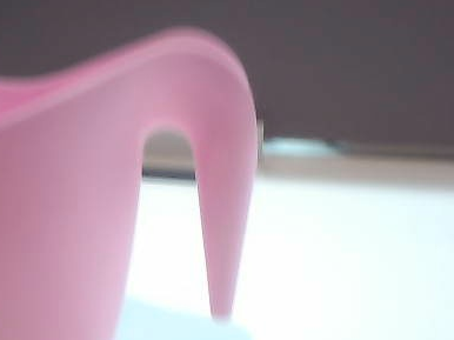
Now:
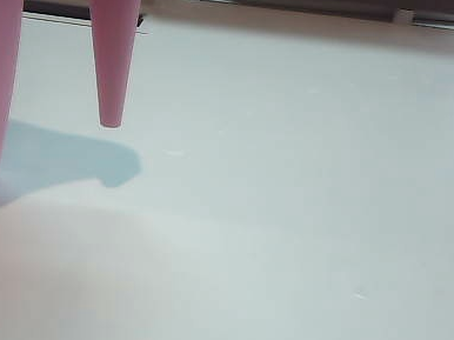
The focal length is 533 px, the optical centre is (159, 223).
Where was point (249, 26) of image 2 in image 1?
[365, 181]
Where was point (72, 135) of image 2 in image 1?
[182, 311]
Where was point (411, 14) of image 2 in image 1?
out of view
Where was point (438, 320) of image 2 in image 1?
out of view
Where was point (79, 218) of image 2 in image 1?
out of view
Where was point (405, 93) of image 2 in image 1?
out of view
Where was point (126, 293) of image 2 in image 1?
out of view
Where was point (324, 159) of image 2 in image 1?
out of view
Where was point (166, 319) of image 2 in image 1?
out of view
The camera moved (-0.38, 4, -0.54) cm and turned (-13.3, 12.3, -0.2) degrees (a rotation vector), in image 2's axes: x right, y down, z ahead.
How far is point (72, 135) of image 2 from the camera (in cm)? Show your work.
In image 1: (182, 311)
Lens distortion: small
Corrected for the turn = (182, 311) rotated by (13.3, -12.3, 0.2) degrees = (66, 186)
Parallax in y = 186 - 135 = 51 px
Pixels from centre = 186 - 223 = -37 px
Depth = (focal length * move down - pixels from centre * move ahead) / parallax = (533 * 4 - (-37) * (-0.54)) / 51 = (2132 - 19.98) / 51 = 2112.02 / 51 = 41.4 cm
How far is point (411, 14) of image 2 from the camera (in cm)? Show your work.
In image 1: out of view, so can't triangulate
Depth ~ 71.5 cm
